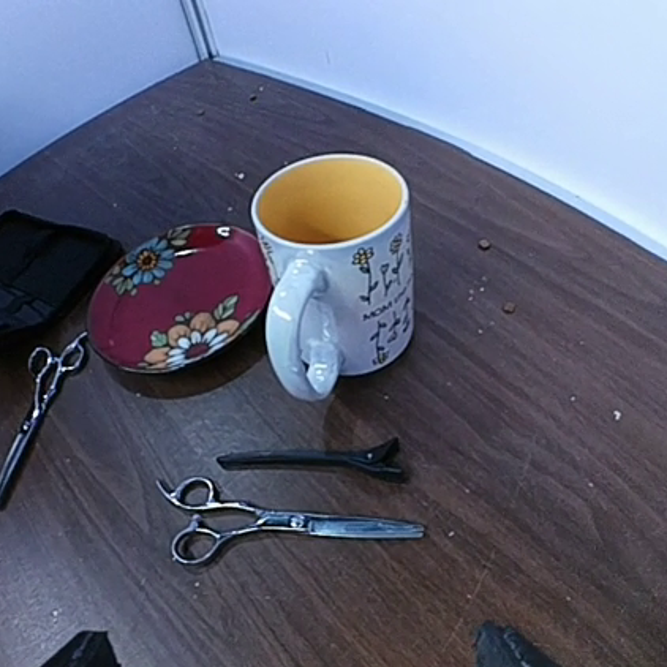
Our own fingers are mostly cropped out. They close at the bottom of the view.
Check: the mug @ (334, 269) lies to the left of the end effector?
Answer: no
Sideways move to line up with the scissors @ (278, 522), please.
Answer: left: 7 millimetres
Relative to the claw's center line in the wrist camera, how far up or down is the mug @ (334, 269)?
Answer: up: 29 millimetres
